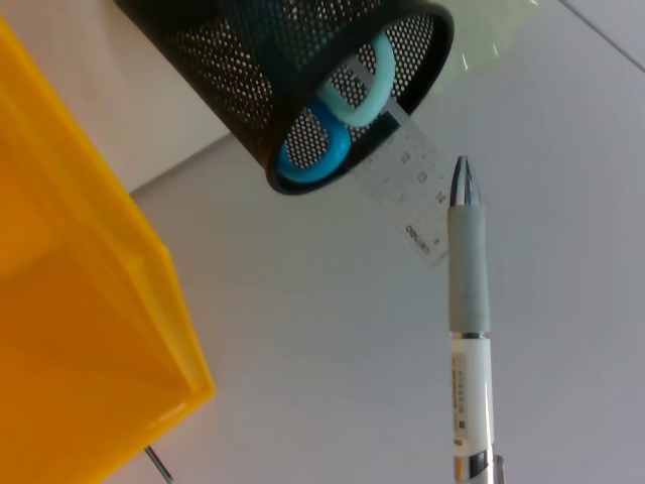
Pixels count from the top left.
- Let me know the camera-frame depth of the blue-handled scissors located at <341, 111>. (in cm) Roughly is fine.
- around 18 cm
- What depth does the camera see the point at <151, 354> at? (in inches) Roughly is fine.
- around 12 in
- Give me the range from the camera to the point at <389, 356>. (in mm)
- around 326 mm
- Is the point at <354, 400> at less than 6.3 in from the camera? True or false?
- false
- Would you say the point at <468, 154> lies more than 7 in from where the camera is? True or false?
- true
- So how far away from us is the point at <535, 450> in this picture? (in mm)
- around 309 mm
